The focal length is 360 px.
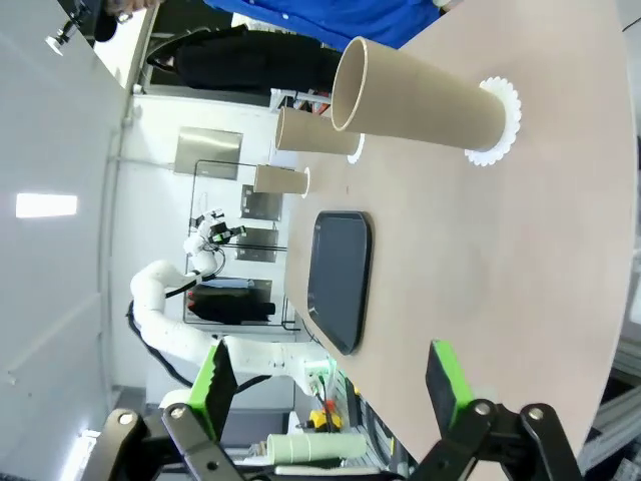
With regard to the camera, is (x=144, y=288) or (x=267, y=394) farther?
(x=267, y=394)

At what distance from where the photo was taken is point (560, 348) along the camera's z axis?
0.793 ft

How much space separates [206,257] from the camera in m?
1.455

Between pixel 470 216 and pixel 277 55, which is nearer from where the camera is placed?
pixel 470 216

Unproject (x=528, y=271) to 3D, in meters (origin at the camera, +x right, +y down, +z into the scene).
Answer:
(0.182, 0.020, 0.287)

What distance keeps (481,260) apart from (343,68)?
0.235m

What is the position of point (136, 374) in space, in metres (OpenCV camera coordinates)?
(-2.482, 1.682, 4.260)

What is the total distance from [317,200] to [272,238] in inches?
144.97

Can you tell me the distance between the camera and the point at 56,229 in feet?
9.017

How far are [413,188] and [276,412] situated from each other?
4.959m

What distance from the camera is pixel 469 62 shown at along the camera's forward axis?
0.371m

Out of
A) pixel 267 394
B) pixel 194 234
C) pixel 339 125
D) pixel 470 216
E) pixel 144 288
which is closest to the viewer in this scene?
pixel 339 125

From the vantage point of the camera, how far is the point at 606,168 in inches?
8.22

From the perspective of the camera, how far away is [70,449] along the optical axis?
8.889 feet

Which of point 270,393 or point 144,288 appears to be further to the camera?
point 270,393

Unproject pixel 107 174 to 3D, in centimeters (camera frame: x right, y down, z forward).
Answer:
(-268.6, -92.3, 397.1)

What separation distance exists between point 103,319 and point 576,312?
16.544ft

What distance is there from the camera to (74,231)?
10.371 ft

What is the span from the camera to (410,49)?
510mm

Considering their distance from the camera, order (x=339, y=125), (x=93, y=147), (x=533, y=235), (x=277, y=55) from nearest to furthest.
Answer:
(x=533, y=235) < (x=339, y=125) < (x=277, y=55) < (x=93, y=147)

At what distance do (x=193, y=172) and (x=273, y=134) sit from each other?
117.7 cm

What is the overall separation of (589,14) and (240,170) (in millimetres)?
4633

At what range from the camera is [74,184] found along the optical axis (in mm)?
3047
